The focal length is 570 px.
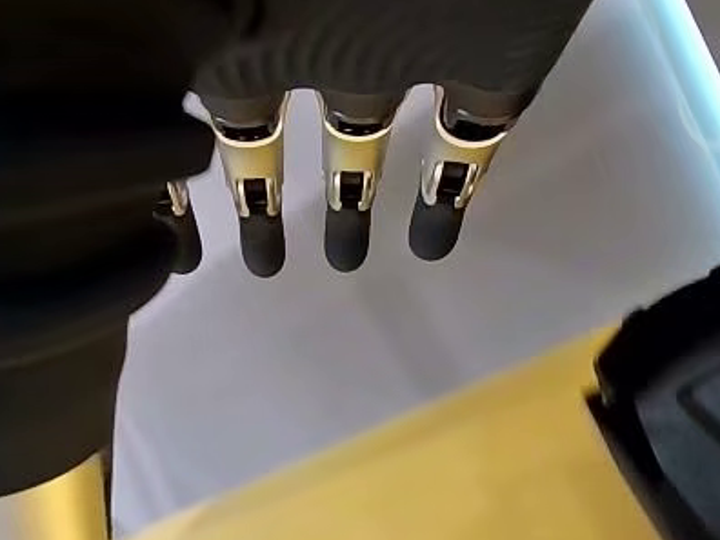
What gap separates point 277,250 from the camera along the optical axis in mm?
189

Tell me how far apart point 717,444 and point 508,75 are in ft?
0.290

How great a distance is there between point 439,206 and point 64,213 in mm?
133

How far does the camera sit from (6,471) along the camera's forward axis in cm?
6.1

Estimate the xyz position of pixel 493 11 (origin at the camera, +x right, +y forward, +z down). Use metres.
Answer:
(0.016, 0.079, -0.032)

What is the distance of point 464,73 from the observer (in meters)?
0.093

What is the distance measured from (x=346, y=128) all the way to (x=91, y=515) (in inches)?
4.20

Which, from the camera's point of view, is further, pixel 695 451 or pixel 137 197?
pixel 695 451

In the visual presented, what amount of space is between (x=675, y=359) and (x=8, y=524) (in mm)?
142

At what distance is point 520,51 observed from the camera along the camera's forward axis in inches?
3.48

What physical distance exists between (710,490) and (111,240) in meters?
0.122

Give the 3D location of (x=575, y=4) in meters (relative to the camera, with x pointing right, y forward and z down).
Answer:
(0.028, 0.083, -0.034)

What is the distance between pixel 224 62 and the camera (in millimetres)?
74

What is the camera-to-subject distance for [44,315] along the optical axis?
5.2 cm

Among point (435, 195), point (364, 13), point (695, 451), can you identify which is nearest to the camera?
point (364, 13)

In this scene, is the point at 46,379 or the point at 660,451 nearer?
the point at 46,379

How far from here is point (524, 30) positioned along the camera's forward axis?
0.083m

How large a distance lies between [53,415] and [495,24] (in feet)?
0.239

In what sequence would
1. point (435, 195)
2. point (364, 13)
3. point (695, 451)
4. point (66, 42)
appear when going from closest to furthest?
point (66, 42)
point (364, 13)
point (695, 451)
point (435, 195)

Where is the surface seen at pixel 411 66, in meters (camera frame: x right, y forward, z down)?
(0.007, 0.089, -0.029)

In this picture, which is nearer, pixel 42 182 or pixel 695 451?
pixel 42 182

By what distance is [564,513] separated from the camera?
0.171 meters

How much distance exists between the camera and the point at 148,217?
0.202ft
